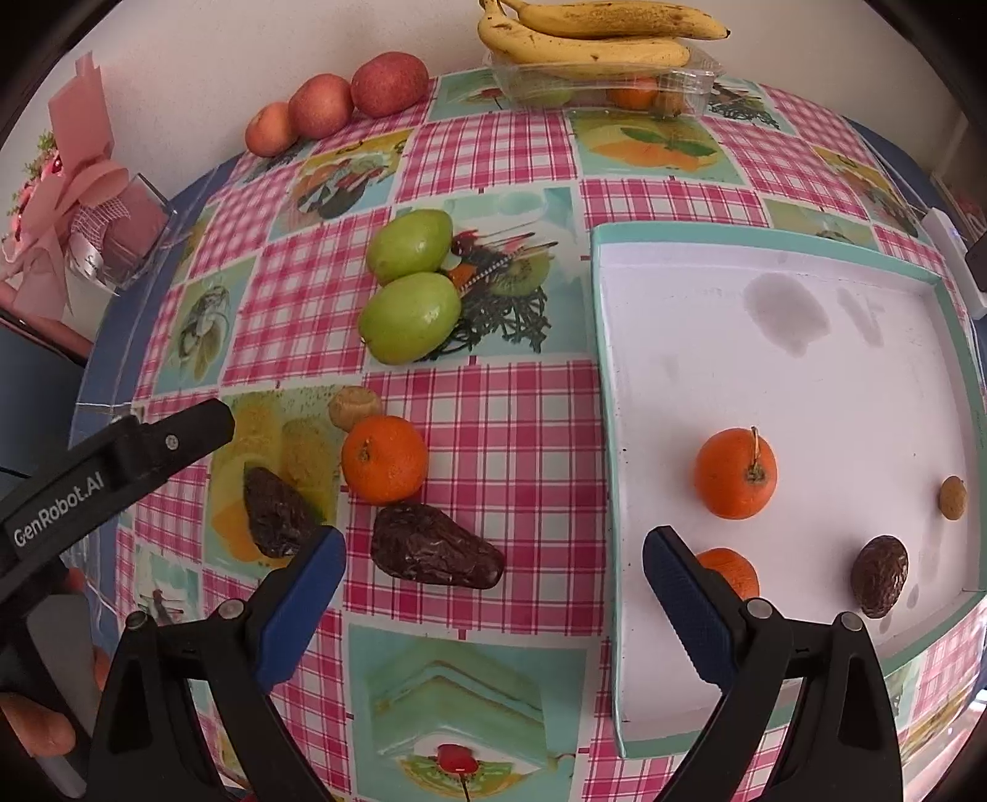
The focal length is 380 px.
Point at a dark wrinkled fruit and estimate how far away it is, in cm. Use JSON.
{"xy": [419, 544], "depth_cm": 13.6}
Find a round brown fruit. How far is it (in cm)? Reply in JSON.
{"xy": [269, 134], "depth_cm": 27.0}
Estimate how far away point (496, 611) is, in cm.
15.0
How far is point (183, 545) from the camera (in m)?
0.192
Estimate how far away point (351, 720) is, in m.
0.142
